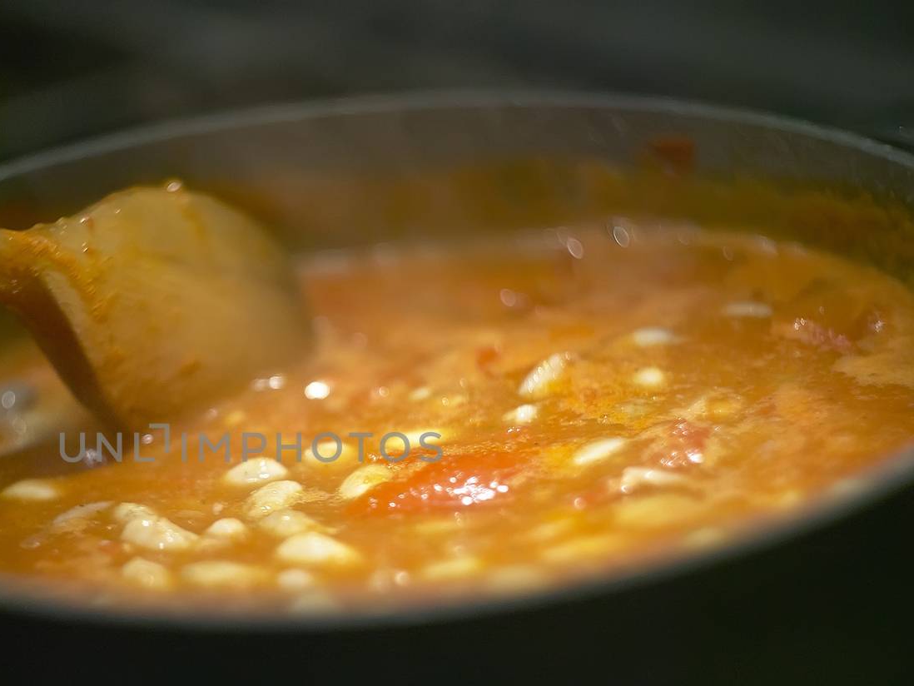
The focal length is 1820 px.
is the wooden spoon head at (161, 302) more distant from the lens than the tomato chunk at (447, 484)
Yes.

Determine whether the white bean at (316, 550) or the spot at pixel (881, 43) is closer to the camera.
The white bean at (316, 550) is closest.

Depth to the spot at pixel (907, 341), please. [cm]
Looks like 33.2 cm.

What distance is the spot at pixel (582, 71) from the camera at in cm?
Somewhere near 44.4 cm.

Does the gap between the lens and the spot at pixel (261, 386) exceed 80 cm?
No.

